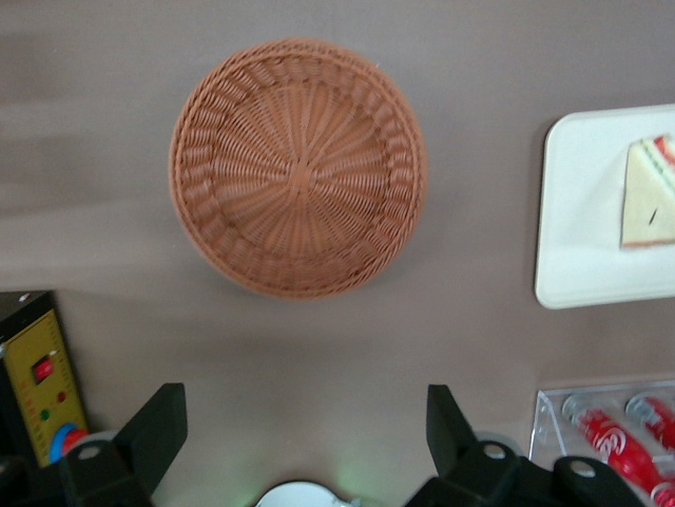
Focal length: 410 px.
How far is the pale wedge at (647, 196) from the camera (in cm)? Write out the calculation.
Real size ≈ 14.2 cm
Opposite edges: (647, 138), (647, 246)
Size in pixels = 246 - 138 = 108 px
Distance = focal length · real size / size in pixels = 410 · 14.2 / 108 = 53.9 cm
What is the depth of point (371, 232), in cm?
52.3
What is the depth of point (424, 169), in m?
0.464
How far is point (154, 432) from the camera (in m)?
0.123
